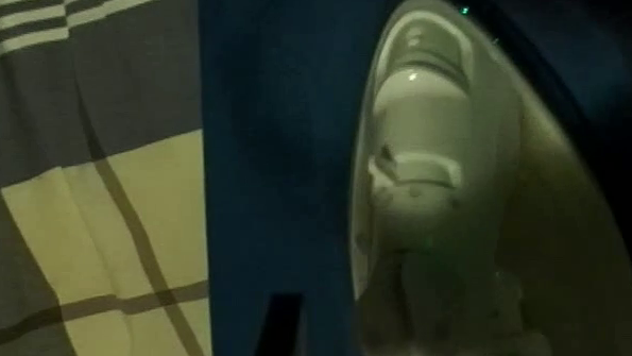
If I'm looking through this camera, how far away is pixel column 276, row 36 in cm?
~31.8 cm
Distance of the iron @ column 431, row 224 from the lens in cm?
~20.3 cm
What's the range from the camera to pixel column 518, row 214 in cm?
~25.5 cm
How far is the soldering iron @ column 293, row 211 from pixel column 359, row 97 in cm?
I can't find the soldering iron in this picture.
